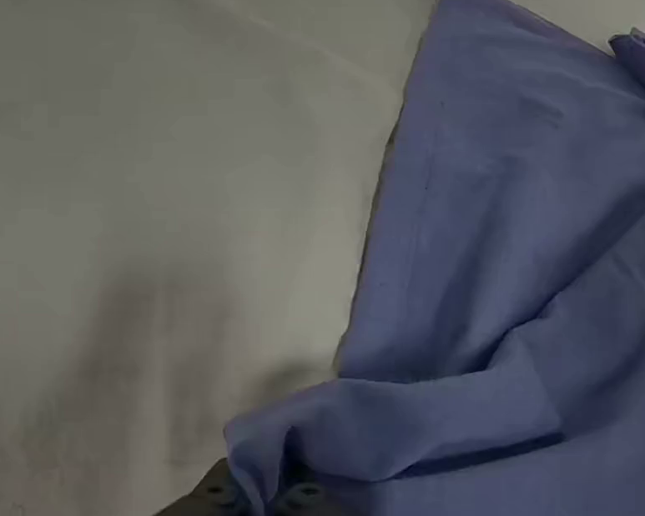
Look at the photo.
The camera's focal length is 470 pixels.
Operator: Estimate the distance between the camera and the spot at (80, 219).
A) 16.6 cm
B) 26.8 cm
Robot: A
Operator: Out of the spot at (293, 368) and the spot at (163, 113), which one is the farther away?
A) the spot at (293, 368)
B) the spot at (163, 113)
Robot: B
Operator: Looking at this photo, is the spot at (119, 286) farther from the camera than the spot at (496, 132)?
A) Yes
B) No
Robot: B
